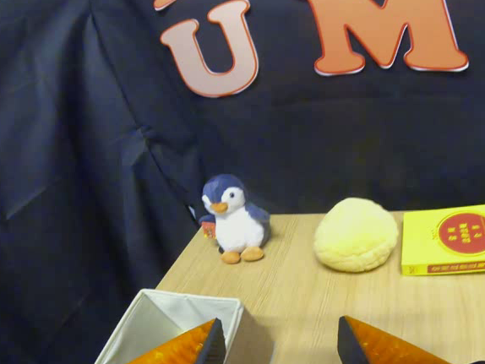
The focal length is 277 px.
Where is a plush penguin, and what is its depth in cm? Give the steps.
Pixel: (235, 220)
Edge pixels: (214, 227), (261, 207)
Size in the image = √((261 - 214)² + (227 - 207)²) = 51 px
Real size ≈ 12.4 cm
Distance = focal length × real size / size in the image = 277 × 12.4 / 51 = 67.3 cm
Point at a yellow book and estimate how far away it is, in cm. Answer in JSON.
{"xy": [464, 239], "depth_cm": 45.7}
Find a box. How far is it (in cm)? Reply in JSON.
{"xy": [160, 317], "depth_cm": 42.8}
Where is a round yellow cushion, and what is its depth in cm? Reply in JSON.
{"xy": [357, 235], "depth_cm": 49.2}
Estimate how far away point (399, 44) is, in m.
0.468
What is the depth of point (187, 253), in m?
0.740
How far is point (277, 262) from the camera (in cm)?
62.6
